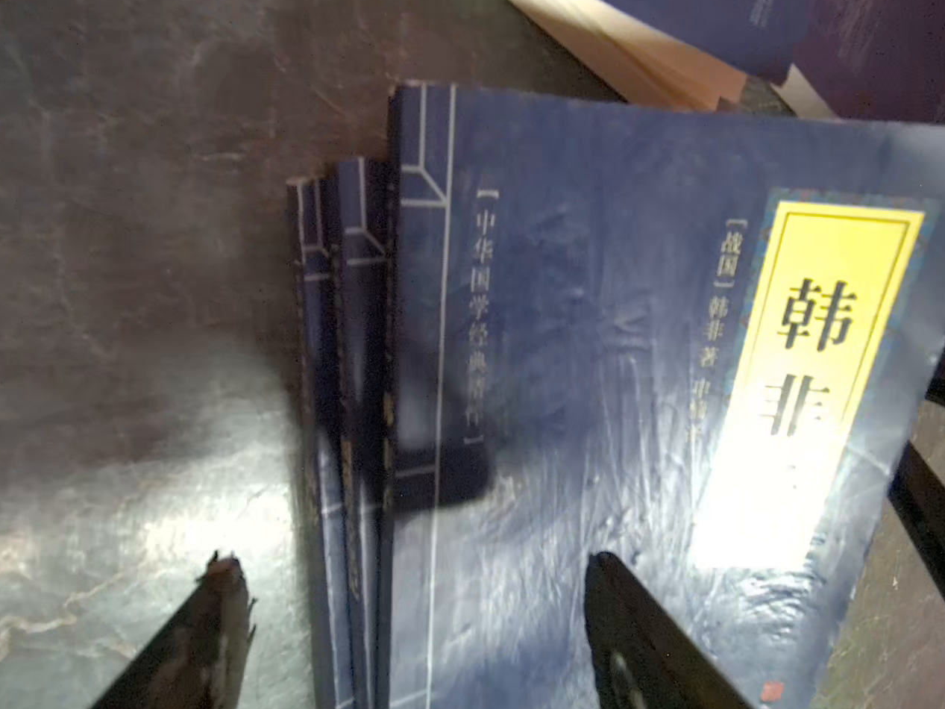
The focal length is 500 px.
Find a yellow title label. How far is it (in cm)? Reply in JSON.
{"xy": [837, 251], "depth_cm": 11.6}
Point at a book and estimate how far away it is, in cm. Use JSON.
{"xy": [679, 291], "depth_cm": 11.5}
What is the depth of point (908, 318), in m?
0.12
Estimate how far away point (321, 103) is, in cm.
11.7
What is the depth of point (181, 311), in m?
0.11
